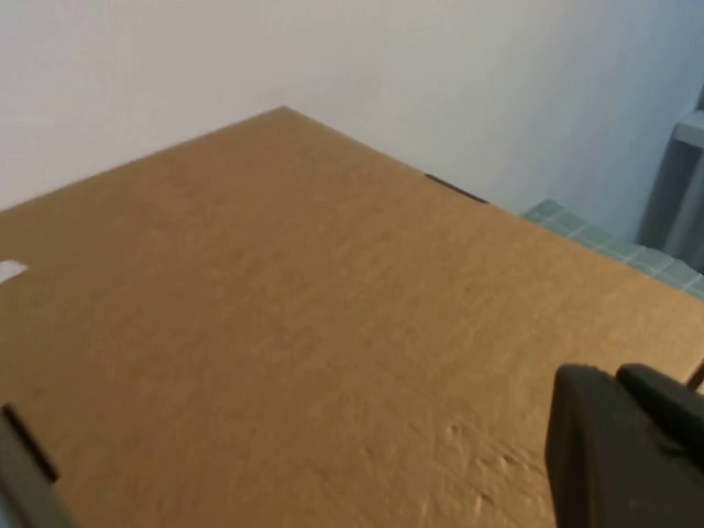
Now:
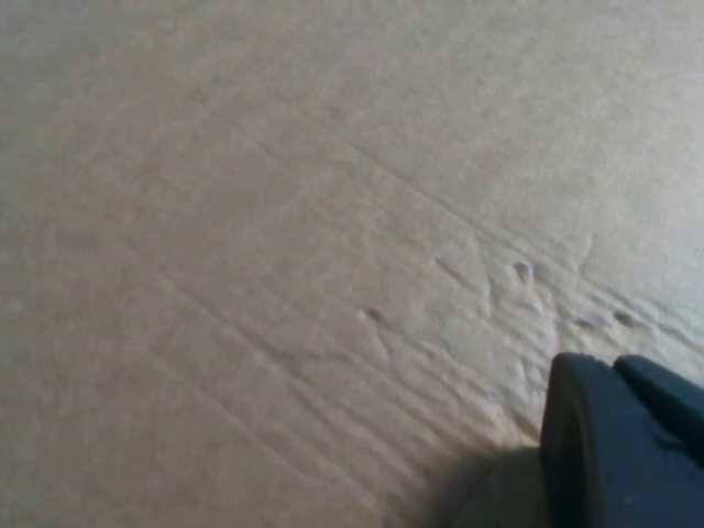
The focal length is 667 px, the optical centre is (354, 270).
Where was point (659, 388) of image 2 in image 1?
on the gripper
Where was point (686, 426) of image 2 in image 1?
on the gripper
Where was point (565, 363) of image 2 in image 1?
on the gripper
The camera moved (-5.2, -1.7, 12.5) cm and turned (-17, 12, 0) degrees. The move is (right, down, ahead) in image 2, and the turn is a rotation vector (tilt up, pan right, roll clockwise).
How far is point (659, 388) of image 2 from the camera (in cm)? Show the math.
Match in image 1: it moves with the camera, so can't triangulate
Depth: about 10.1 cm
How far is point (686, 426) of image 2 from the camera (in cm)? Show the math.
Match in image 1: it moves with the camera, so can't triangulate
Depth: about 8.9 cm
